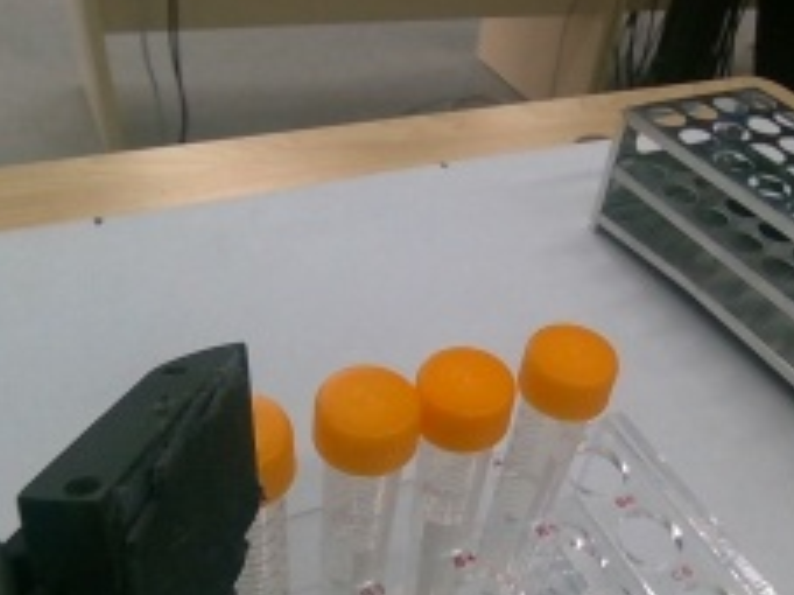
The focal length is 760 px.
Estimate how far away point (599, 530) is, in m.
0.20
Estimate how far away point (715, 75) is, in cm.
153.2
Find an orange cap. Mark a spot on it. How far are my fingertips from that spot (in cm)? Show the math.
Where the fingertips would meet: pixel (522, 391), depth ≈ 11.2 cm
Orange cap: pixel (365, 435), depth ≈ 14.2 cm
Ahead = object depth - fingertip depth = 14.2 - 11.2 = 3.0 cm
Right of the fingertips ≈ -2.6 cm
Down from the fingertips ≈ 0.9 cm
Straight-line distance = sqrt(ahead^2 + right^2 + down^2) = sqrt(3.0^2 + (-2.6)^2 + 0.9^2) = 4.1 cm
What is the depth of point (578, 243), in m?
0.42
